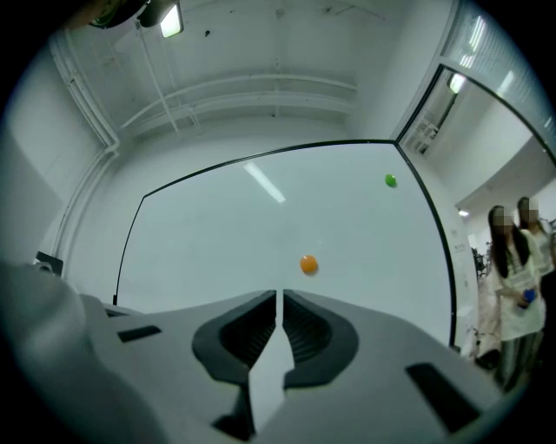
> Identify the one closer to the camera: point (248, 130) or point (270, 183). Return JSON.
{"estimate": "point (270, 183)"}
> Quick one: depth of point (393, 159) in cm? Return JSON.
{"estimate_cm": 27.1}
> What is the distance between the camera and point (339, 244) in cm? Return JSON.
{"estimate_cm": 22.9}
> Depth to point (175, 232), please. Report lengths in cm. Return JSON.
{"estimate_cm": 34.8}
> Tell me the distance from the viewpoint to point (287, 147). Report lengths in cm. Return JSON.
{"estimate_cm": 37.1}
